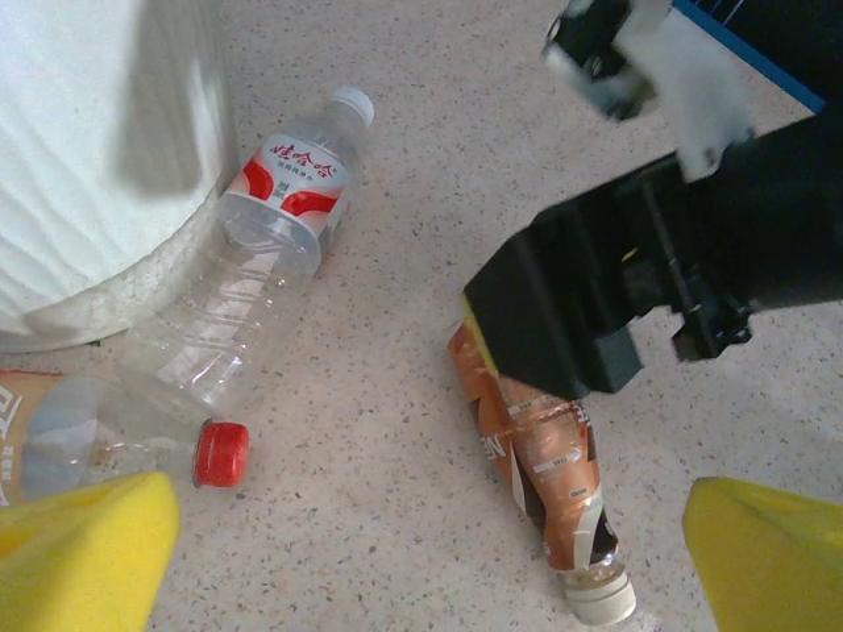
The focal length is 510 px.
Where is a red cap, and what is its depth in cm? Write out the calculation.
Pixel: (224, 440)
Edge pixels: (218, 486), (225, 422)
Size in pixels = √((225 − 218)² + (486 − 422)²) = 64 px
Physical size ≈ 2.9 cm
Distance from the camera = focal length × physical size / size in pixels = 510 × 2.9 / 64 = 23.1 cm
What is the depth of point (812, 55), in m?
0.48
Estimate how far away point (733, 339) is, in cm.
15.8
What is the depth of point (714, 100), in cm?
15.0
